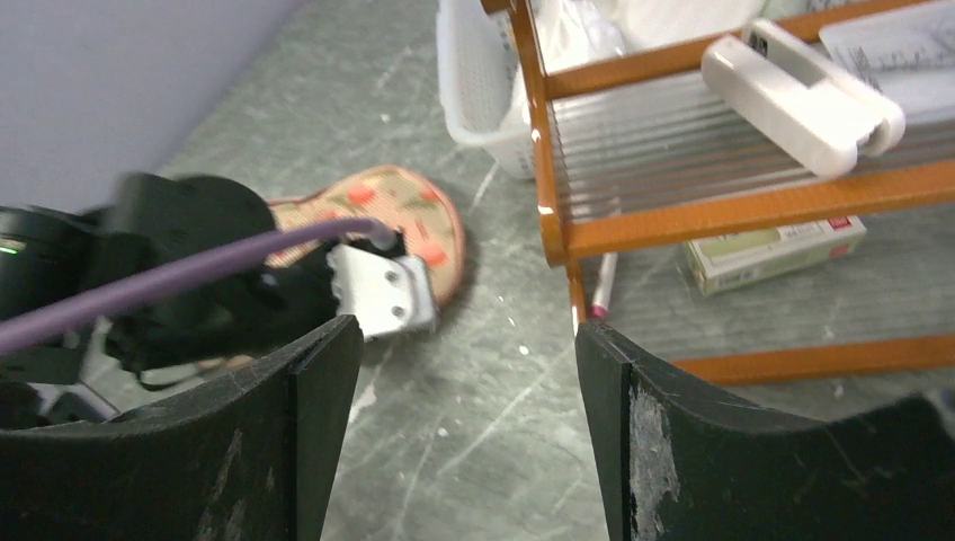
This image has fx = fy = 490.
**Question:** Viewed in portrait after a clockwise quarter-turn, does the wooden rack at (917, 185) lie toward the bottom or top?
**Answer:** bottom

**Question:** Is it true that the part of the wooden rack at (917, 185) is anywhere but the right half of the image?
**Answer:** no

